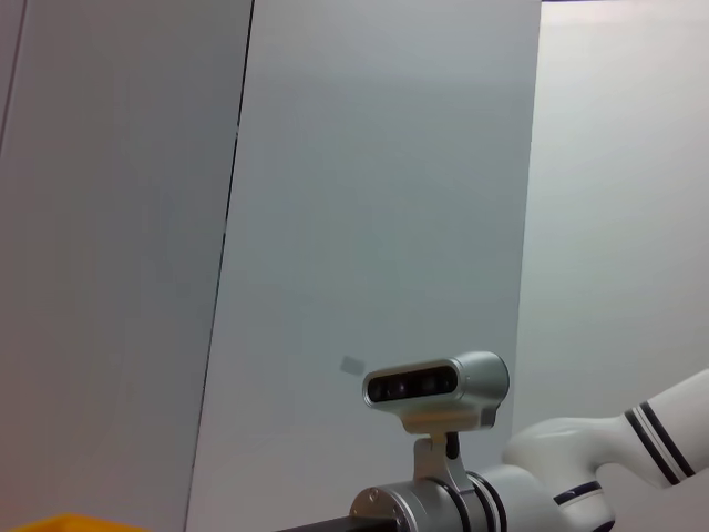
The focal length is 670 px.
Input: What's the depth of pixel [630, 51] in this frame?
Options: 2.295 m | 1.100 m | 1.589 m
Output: 2.295 m
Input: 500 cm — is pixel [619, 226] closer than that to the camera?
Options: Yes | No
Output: Yes
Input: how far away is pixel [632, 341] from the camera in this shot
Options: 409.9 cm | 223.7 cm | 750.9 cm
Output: 223.7 cm
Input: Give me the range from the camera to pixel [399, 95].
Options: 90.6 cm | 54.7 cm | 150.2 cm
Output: 90.6 cm
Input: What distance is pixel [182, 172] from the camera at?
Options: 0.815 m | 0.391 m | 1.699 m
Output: 0.815 m
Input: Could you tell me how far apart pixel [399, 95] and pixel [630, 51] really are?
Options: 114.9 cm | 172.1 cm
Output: 172.1 cm
